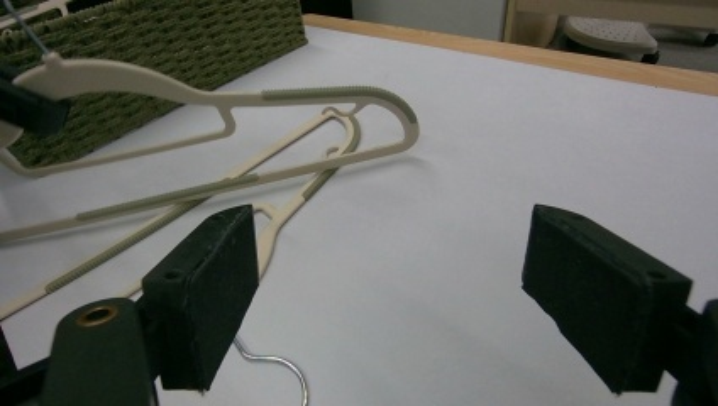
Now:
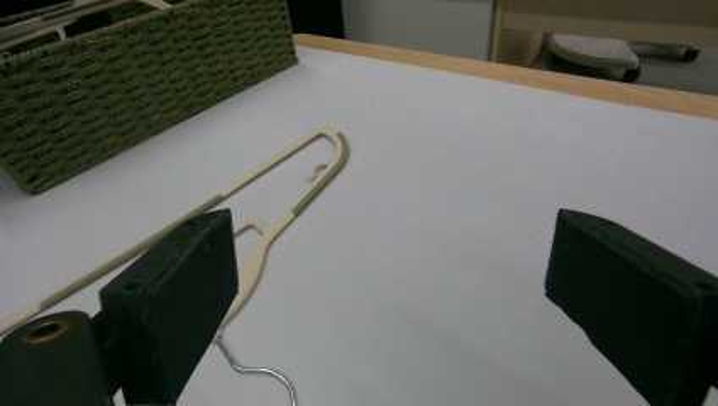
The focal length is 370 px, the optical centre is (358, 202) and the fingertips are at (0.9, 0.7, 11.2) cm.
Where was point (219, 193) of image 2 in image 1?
[227, 176]
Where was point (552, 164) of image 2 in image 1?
[573, 148]
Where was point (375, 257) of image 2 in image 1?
[387, 244]
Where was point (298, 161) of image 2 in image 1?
[309, 143]
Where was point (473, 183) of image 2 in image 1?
[488, 167]
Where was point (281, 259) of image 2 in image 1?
[292, 244]
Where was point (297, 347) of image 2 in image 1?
[308, 336]
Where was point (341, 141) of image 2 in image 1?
[352, 123]
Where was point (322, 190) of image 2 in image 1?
[333, 173]
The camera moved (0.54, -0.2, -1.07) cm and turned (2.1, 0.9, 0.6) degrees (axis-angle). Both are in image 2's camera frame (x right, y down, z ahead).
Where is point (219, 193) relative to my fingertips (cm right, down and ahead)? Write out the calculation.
Match in image 1: (227, 176)
Lens distortion: small
With the camera's turn undone = (227, 176) rotated by (-2.1, -0.9, -0.6) degrees = (220, 191)
Shift in y = 191 - 193 = -2 px, too small to triangulate
Depth ≈ 33.2 cm
Right of the camera = (x - centre x) × depth / focal length = (219 - 358) × 33.2 / 370 = -12.5 cm
Down from the camera = (y - centre y) × depth / focal length = (193 - 202) × 33.2 / 370 = -0.8 cm
Offset = (right, down, depth) - fingertips = (-12.5, -0.8, 33.2) - (0.9, 0.7, 11.2) = (-13.4, -1.5, 22.0) cm
Is that point where the fingertips would close? no
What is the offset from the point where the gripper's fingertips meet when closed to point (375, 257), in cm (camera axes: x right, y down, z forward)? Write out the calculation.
Match in image 1: (387, 244)
Lens distortion: small
With the camera's turn undone = (387, 244) rotated by (-2.1, -0.9, -0.6) degrees = (382, 257)
Shift in x = 382 - 375 = 7 px, too small to triangulate
Depth ≈ 25.7 cm
Right of the camera = (x - centre x) × depth / focal length = (375 - 358) × 25.7 / 370 = 1.2 cm
Down from the camera = (y - centre y) × depth / focal length = (257 - 202) × 25.7 / 370 = 3.8 cm
Offset = (right, down, depth) - fingertips = (1.2, 3.8, 25.7) - (0.9, 0.7, 11.2) = (0.3, 3.1, 14.5) cm
Is that point where the fingertips would close? no
